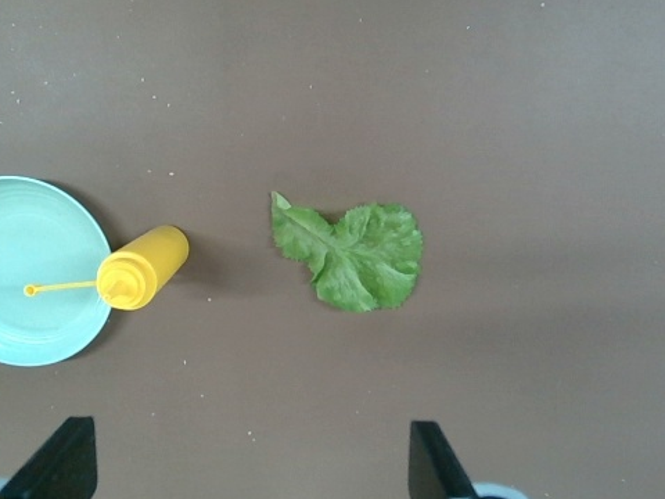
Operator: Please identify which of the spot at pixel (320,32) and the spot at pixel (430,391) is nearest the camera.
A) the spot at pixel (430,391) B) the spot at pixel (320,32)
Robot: B) the spot at pixel (320,32)
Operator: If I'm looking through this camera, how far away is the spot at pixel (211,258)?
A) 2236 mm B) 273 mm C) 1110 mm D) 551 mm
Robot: D) 551 mm
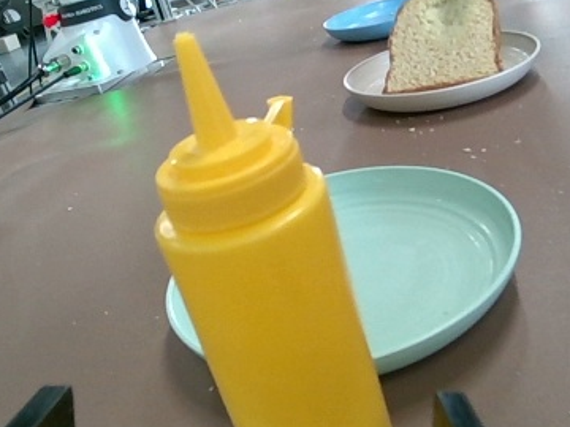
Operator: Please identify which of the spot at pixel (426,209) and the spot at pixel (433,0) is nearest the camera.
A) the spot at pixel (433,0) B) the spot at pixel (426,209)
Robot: B) the spot at pixel (426,209)
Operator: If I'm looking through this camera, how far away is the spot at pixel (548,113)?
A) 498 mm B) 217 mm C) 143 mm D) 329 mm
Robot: A) 498 mm
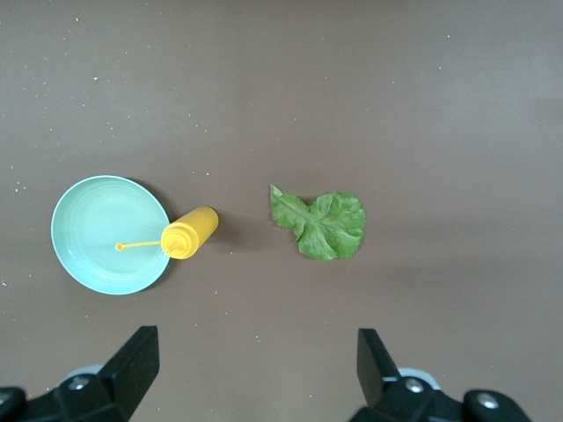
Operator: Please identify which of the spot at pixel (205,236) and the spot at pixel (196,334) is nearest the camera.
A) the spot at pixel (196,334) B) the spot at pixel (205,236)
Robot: B) the spot at pixel (205,236)
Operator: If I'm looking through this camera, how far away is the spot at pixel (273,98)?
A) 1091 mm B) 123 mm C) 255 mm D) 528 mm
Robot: D) 528 mm
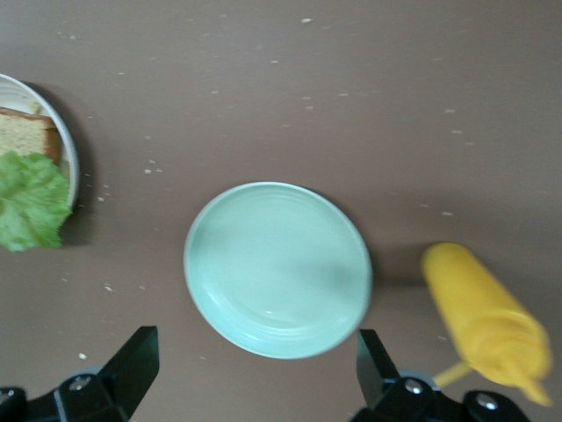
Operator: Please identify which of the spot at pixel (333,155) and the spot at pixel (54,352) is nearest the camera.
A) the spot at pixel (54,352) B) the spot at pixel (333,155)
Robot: B) the spot at pixel (333,155)
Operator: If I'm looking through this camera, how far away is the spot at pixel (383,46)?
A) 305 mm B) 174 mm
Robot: A) 305 mm
